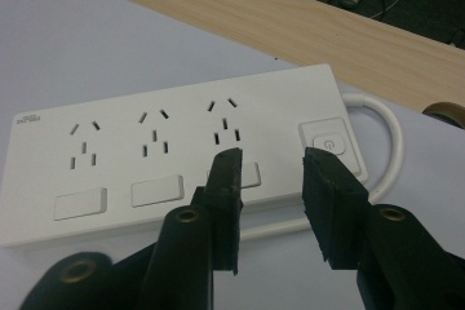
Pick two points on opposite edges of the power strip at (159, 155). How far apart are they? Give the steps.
Real span ≈ 25.2 cm
Edge pixels: (4, 175), (400, 126)
Span in pixels = √((400 - 4)² + (175 - 126)²) = 399 px
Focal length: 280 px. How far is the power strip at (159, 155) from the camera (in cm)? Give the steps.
Depth = focal length · real span / span in pixels = 280 · 25.2 / 399 = 17.7 cm
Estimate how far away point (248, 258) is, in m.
0.166
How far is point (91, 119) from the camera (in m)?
0.179
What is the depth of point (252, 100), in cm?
18.1
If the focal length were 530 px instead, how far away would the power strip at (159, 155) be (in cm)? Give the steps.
Depth = focal length · real span / span in pixels = 530 · 25.2 / 399 = 33.5 cm
